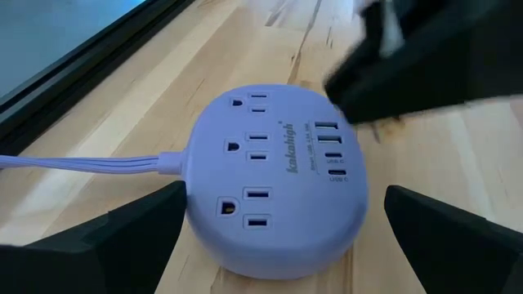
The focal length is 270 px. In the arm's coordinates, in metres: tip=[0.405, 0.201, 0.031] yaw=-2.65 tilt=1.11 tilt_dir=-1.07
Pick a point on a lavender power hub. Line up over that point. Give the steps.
Lavender power hub: pixel (270, 175)
Going straight down, the gripper lands at: (287, 196)
Gap right in the image: about -0.007 m
Gap up in the image: about 0.010 m
Image right, in the arm's axes = (cos(yaw), sin(yaw)) = (cos(-2.65), sin(-2.65)) = (-0.882, -0.472)
Image up, in the arm's axes = (-sin(yaw), cos(yaw)) = (0.472, -0.882)
Move = gap right * image right + gap up * image up = -0.007 * (-0.882, -0.472) + 0.010 * (0.472, -0.882) = (0.011, -0.006) m
Goal = tip + move = (0.405, 0.201) + (0.011, -0.006) = (0.416, 0.195) m
Distance to move = sqrt(0.011^2 + (-0.006)^2) = 0.013 m
Lined up already (within 0.02 m)? 0.013 < 0.02, so yes
